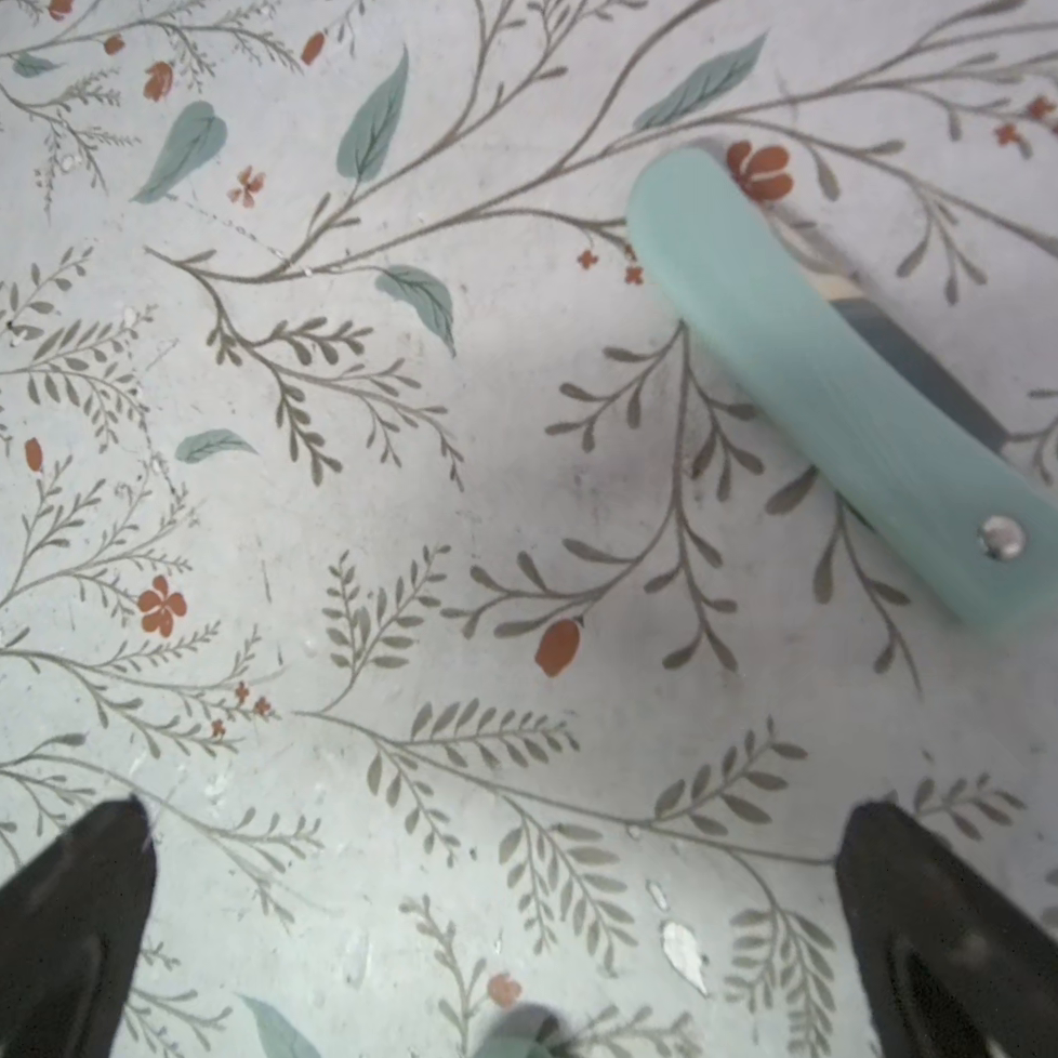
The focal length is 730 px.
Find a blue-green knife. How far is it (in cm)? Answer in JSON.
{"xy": [971, 526], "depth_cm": 11.6}
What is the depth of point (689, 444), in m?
0.142
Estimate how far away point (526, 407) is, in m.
0.155
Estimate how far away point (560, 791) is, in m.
0.141
